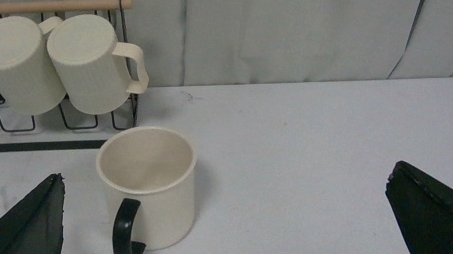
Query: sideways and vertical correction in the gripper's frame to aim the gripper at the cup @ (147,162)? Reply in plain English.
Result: The sideways and vertical offset from the gripper's axis to the cup @ (147,162) is 4.2 centimeters to the left and 22.1 centimeters down.
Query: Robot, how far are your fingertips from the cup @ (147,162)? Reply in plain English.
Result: Measured at the fingertips, my distance to the cup @ (147,162) is 34.5 centimeters.
